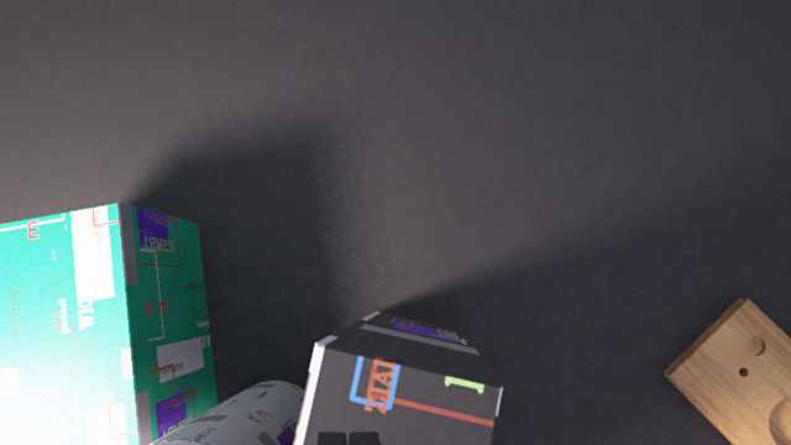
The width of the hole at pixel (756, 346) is 11 mm.
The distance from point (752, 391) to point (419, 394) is 241 mm.
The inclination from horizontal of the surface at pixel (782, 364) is 0°.
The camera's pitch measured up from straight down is 8°.
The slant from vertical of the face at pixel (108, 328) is 90°.
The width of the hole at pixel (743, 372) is 5 mm.
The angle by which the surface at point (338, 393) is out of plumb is 90°.
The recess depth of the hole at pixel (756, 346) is 3 mm.
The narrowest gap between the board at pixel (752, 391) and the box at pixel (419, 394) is 118 mm.
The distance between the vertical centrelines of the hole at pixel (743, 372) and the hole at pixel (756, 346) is 16 mm.
